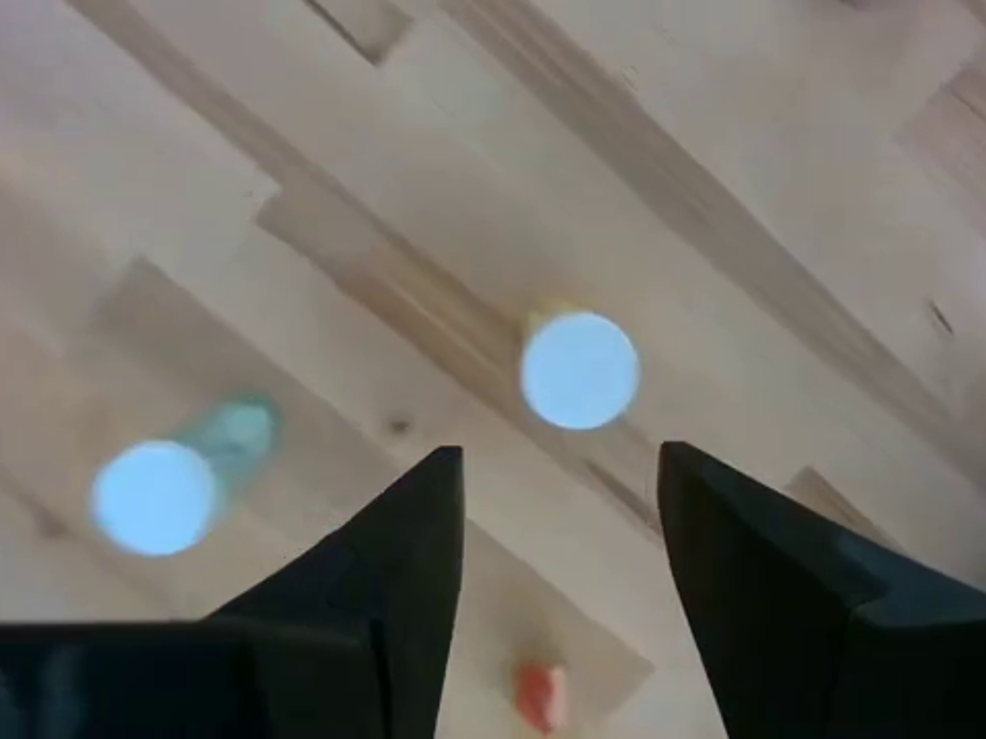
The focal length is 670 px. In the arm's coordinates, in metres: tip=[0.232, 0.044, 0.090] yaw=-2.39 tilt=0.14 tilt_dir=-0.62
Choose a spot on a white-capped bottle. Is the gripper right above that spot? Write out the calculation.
White-capped bottle: at (580, 370)
Spot straight below the gripper: (565, 404)
Error right in the image ≈ 0.003 m
Error up in the image ≈ 0.007 m
Image right, in the arm's axes = (cos(yaw), sin(yaw)) = (cos(-2.39), sin(-2.39)) = (-0.731, -0.683)
Image up, in the arm's axes = (-sin(yaw), cos(yaw)) = (0.683, -0.731)
Move = error right * image right + error up * image up = 0.003 * (-0.731, -0.683) + 0.007 * (0.683, -0.731) = (0.003, -0.007) m
New position = tip + move = (0.232, 0.044) + (0.003, -0.007) = (0.235, 0.037) m
Distance to move = sqrt(0.003^2 + (-0.007)^2) = 0.008 m
Lined up (within 0.02 m)? 0.008 < 0.02, so yes
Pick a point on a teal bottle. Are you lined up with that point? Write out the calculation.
Teal bottle: at (159, 497)
Spot straight below the gripper: (565, 404)
Error right in the image ≈ -0.094 m
Error up in the image ≈ -0.023 m
Image right, in the arm's axes = (cos(yaw), sin(yaw)) = (cos(-2.39), sin(-2.39)) = (-0.731, -0.683)
Image up, in the arm's axes = (-sin(yaw), cos(yaw)) = (0.683, -0.731)
Move = error right * image right + error up * image up = -0.094 * (-0.731, -0.683) + (-0.023) * (0.683, -0.731) = (0.053, 0.081) m
New position = tip + move = (0.232, 0.044) + (0.053, 0.081) = (0.285, 0.125) m
Distance to move = sqrt(0.053^2 + 0.081^2) = 0.097 m
Lined up (within 0.02 m)? 0.097 >= 0.02, so no
